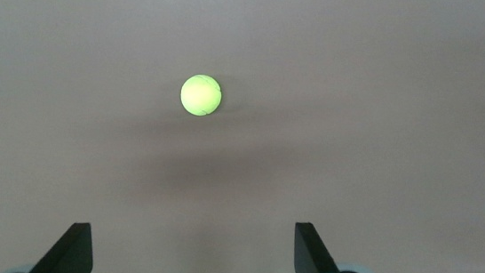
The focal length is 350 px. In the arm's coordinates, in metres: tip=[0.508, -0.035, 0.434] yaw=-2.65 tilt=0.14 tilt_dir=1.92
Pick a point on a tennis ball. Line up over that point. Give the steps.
Tennis ball: at (200, 96)
Going straight down, the gripper lands at: (214, 81)
Gap right in the image ~ -0.022 m
Gap up in the image ~ -0.019 m
Image right, in the arm's axes = (cos(yaw), sin(yaw)) = (cos(-2.65), sin(-2.65)) = (-0.882, -0.472)
Image up, in the arm's axes = (-sin(yaw), cos(yaw)) = (0.472, -0.882)
Move = gap right * image right + gap up * image up = -0.022 * (-0.882, -0.472) + (-0.019) * (0.472, -0.882) = (0.010, 0.027) m
Goal = tip + move = (0.508, -0.035) + (0.010, 0.027) = (0.518, -0.008) m
Length of the move = sqrt(0.010**2 + 0.027**2) = 0.029 m
Lined up already (within 0.02 m)? 0.029 >= 0.02, so no
